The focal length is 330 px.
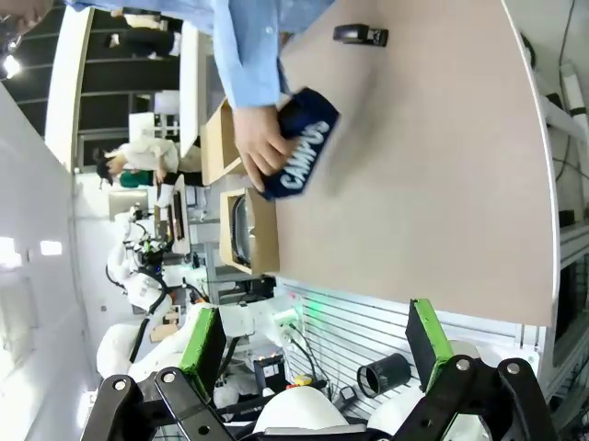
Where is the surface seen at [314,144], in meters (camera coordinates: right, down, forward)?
(0.033, -0.133, 0.522)

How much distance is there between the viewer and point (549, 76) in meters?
0.855

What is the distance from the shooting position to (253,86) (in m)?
0.452

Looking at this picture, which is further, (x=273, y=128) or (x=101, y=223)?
(x=101, y=223)

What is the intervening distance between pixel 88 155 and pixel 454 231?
6.875 m

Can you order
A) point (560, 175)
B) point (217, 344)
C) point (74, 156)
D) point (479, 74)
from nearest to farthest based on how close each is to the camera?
point (217, 344), point (479, 74), point (560, 175), point (74, 156)

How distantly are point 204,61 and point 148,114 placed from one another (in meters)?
3.555

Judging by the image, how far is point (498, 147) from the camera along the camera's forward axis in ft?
1.131

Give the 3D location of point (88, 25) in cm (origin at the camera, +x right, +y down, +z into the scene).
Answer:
(-442.8, -439.9, 531.6)

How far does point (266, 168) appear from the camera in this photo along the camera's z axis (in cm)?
52.1

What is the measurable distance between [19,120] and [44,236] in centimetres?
162.2

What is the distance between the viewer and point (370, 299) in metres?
0.822

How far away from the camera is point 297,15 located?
0.657 metres

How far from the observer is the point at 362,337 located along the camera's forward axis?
865 millimetres

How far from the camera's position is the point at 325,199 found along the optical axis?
707 mm

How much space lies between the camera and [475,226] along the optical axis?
39.0 cm

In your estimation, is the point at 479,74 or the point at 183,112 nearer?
the point at 479,74

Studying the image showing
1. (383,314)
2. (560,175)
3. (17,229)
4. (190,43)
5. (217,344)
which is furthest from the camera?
(17,229)

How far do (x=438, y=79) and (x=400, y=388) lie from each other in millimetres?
673

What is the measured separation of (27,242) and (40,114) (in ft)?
11.153

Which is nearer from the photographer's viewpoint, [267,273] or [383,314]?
[383,314]

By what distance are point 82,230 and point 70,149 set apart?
1572 mm

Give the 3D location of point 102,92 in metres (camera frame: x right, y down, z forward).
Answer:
(-3.874, -2.764, 5.651)
